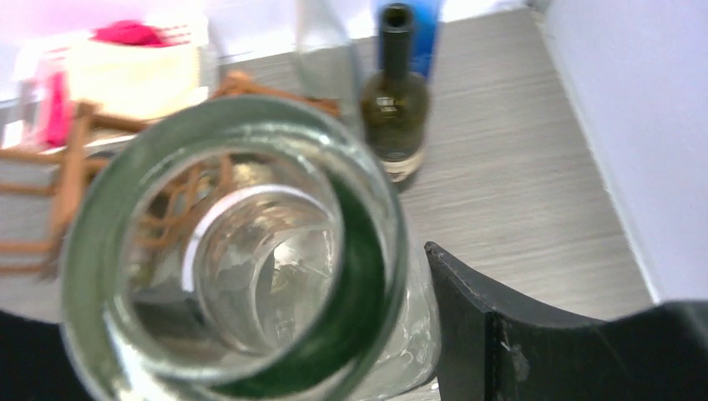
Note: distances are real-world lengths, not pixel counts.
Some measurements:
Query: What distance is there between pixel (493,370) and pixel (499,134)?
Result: Roughly 529 mm in a straight line.
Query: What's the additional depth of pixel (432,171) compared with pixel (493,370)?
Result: Roughly 460 mm farther from the camera.
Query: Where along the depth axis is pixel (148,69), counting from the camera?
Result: Approximately 537 mm.
